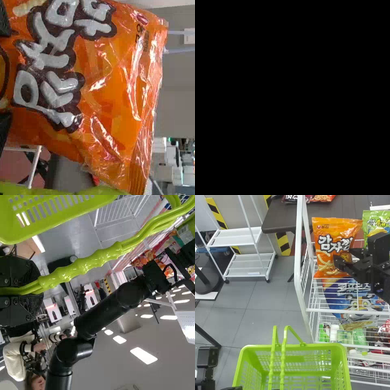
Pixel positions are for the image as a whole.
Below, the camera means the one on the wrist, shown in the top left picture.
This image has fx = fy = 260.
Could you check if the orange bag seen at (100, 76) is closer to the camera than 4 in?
no
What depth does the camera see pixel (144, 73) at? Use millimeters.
177 mm
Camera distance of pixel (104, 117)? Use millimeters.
159 mm
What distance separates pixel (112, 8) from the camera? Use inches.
7.1 in
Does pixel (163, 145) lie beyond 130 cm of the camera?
yes
